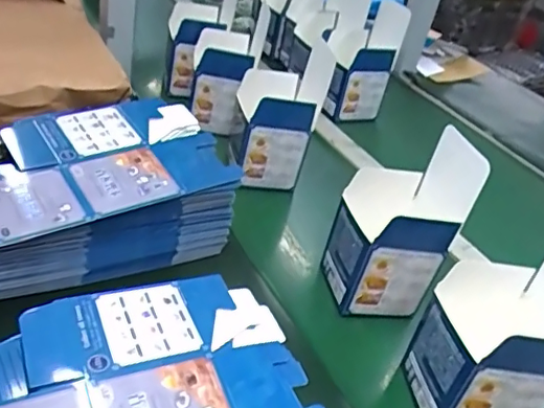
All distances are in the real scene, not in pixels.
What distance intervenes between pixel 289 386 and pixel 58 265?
0.778ft

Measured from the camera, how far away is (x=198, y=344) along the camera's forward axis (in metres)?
0.431

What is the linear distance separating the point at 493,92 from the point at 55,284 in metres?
0.867

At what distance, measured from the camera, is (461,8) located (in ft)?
7.527

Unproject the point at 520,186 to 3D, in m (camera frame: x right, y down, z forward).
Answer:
(0.328, -0.023, 0.793)

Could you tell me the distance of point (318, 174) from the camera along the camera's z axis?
35.99 inches

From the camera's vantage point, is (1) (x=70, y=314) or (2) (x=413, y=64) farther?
(2) (x=413, y=64)

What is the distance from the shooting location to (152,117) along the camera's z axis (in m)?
0.612

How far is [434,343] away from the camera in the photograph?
1.607 feet

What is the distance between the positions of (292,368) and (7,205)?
270mm

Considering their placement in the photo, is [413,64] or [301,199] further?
[413,64]

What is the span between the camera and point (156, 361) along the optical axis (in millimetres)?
410

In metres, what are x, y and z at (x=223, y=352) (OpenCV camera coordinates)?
(-0.036, 0.109, 0.429)

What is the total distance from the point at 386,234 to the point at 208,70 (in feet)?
1.194

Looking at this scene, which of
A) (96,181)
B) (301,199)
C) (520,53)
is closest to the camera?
(96,181)

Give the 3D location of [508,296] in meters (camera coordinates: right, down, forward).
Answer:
(0.196, 0.077, 0.496)

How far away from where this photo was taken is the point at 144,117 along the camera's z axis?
0.609 metres

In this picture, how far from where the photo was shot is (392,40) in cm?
88.6

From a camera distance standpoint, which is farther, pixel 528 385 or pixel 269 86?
pixel 269 86

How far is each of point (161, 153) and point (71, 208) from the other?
119 mm

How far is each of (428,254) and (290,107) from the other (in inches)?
9.28

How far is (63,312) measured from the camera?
43.4 centimetres

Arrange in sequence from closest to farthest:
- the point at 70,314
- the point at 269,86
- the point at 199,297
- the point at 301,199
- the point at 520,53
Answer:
the point at 70,314, the point at 199,297, the point at 269,86, the point at 301,199, the point at 520,53
